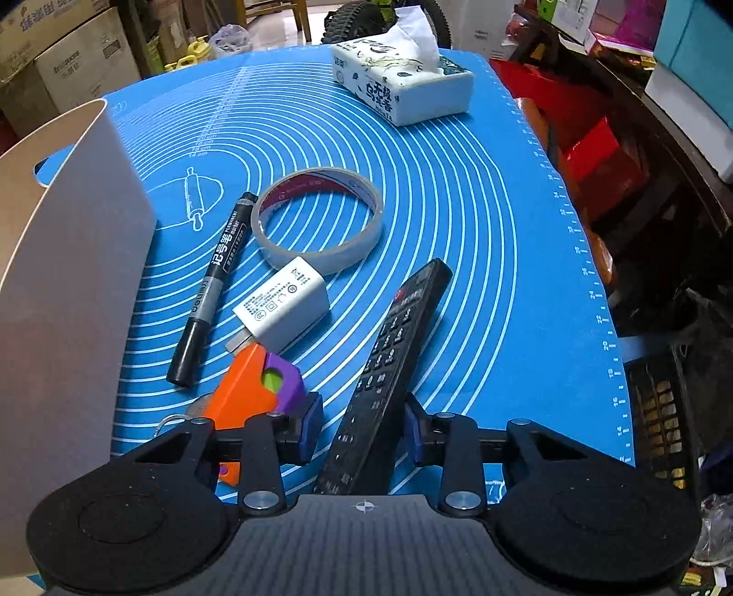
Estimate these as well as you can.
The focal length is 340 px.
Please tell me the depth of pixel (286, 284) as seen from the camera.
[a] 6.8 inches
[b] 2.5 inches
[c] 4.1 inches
[a]
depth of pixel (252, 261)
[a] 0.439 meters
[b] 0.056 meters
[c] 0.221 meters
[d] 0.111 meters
[c]
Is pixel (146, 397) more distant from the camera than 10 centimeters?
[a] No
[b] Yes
[b]
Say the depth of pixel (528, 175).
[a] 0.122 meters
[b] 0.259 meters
[b]
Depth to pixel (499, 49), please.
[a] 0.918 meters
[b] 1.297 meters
[a]
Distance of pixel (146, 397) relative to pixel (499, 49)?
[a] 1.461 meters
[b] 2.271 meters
[a]
